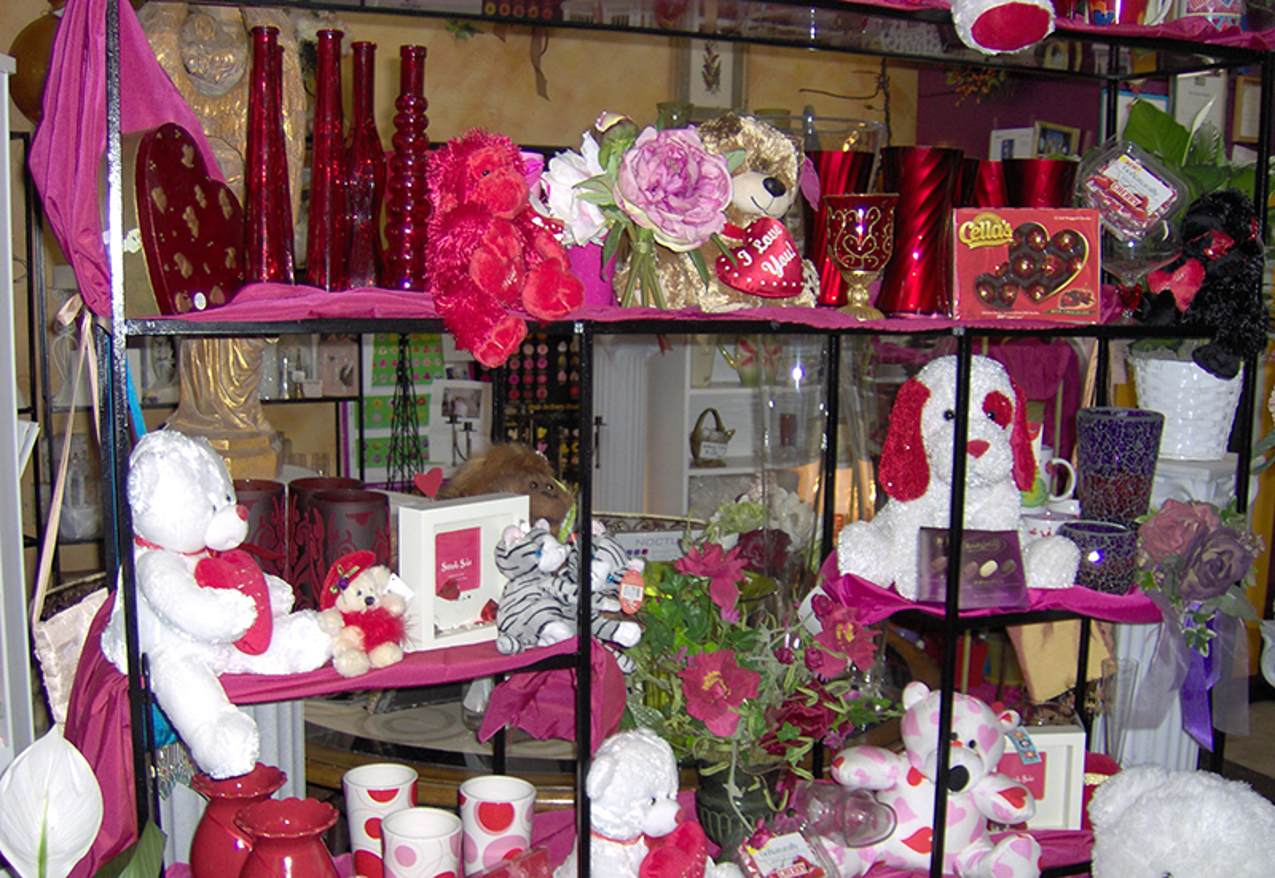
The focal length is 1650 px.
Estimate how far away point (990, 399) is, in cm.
214.5
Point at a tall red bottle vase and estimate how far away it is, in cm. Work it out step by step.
Location: (329, 174)
Opposite edges: (325, 289), (329, 31)
Apparent span = sqrt((329 - 325)^2 + (289 - 31)^2) = 258 px
Actual span: about 29.0 cm
Distance from the camera = focal length * actual span / apparent span = 1650 * 29.0 / 258 = 185.5 cm
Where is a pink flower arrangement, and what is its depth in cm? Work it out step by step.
Location: (745, 666)
Opposite edges: (639, 619), (878, 721)
Apparent span = sqrt((878 - 639)^2 + (721 - 619)^2) = 260 px
Actual span: about 33.4 cm
Distance from the camera = focal length * actual span / apparent span = 1650 * 33.4 / 260 = 212.0 cm
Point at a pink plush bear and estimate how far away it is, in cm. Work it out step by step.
Location: (491, 249)
Opposite edges: (467, 133), (513, 349)
Apparent span = sqrt((513 - 467)^2 + (349 - 133)^2) = 221 px
Actual span: about 24.1 cm
Distance from the camera = focal length * actual span / apparent span = 1650 * 24.1 / 221 = 179.9 cm
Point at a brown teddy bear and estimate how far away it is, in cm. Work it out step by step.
Location: (746, 228)
Opposite edges: (727, 309), (768, 125)
Apparent span = sqrt((768 - 727)^2 + (309 - 125)^2) = 189 px
Actual span: about 22.8 cm
Distance from the camera = focal length * actual span / apparent span = 1650 * 22.8 / 189 = 199.0 cm
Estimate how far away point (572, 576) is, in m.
1.987
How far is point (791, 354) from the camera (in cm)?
249.1
